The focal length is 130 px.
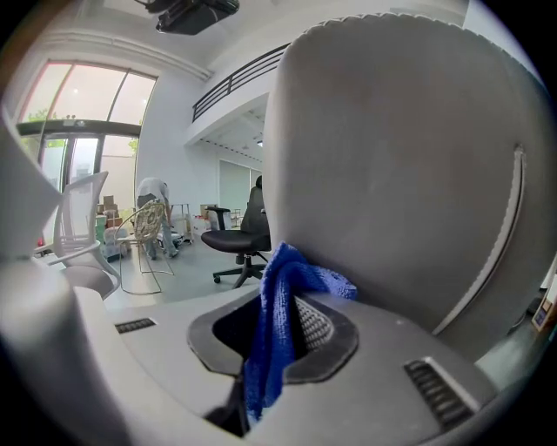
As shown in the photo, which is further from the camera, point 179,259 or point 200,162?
point 200,162

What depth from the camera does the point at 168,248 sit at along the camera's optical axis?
1.53 m

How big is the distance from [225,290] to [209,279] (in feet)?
0.95

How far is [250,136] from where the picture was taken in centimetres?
329.9

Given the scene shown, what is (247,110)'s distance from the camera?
6.125 feet

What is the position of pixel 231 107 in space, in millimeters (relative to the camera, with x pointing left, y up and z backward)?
(837, 1995, -1822)

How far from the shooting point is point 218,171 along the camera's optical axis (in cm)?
396.3

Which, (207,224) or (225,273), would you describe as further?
(207,224)

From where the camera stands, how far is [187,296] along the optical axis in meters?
0.84

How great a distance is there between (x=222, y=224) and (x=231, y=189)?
12.459 ft

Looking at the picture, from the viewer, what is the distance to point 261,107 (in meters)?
2.10

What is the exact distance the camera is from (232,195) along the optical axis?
4635 mm

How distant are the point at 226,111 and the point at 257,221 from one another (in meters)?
2.23

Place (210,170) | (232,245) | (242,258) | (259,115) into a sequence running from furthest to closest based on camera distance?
(210,170)
(259,115)
(242,258)
(232,245)

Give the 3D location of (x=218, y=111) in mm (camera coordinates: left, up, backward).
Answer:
(1178, 2117, -1993)

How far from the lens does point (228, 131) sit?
2904 mm

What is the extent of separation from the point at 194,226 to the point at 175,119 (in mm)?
2987
